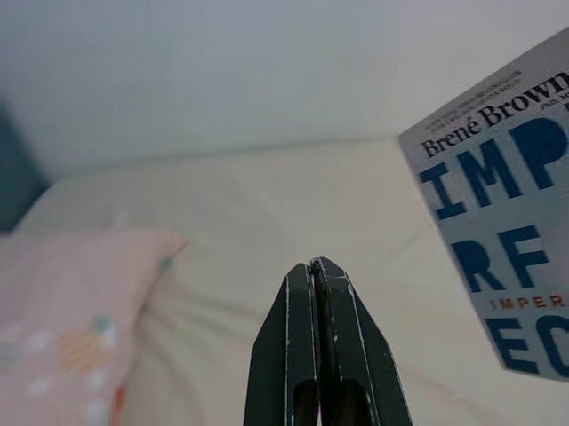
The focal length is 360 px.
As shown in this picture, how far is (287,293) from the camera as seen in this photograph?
0.088m

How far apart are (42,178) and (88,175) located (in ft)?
0.359

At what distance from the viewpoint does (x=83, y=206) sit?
0.824 metres

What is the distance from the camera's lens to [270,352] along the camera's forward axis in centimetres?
7.4

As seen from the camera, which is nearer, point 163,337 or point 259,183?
point 163,337

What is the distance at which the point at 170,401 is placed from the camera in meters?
0.472

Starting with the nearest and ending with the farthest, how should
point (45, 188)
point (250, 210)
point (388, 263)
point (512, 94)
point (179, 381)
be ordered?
1. point (512, 94)
2. point (179, 381)
3. point (388, 263)
4. point (250, 210)
5. point (45, 188)

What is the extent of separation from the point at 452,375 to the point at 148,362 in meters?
0.418

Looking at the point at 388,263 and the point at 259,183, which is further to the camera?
the point at 259,183

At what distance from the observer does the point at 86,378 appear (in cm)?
41.3

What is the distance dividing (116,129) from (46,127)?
6.28 inches

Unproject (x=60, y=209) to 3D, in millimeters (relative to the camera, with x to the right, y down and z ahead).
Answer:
(-519, -8, 826)

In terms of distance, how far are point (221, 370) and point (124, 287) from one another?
18.8cm

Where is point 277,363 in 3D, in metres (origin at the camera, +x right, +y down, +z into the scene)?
(-0.002, 0.030, 0.072)

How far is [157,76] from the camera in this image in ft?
2.740

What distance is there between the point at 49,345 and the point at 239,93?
2.160ft

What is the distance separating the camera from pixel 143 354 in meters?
0.526

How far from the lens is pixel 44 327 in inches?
17.15

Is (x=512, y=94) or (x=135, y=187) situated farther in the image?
(x=135, y=187)

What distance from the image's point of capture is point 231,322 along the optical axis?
55.9 centimetres

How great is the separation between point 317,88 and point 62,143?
646 millimetres

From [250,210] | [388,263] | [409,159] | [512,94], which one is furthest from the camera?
[250,210]

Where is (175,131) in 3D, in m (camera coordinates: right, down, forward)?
(-0.282, -0.203, 0.911)
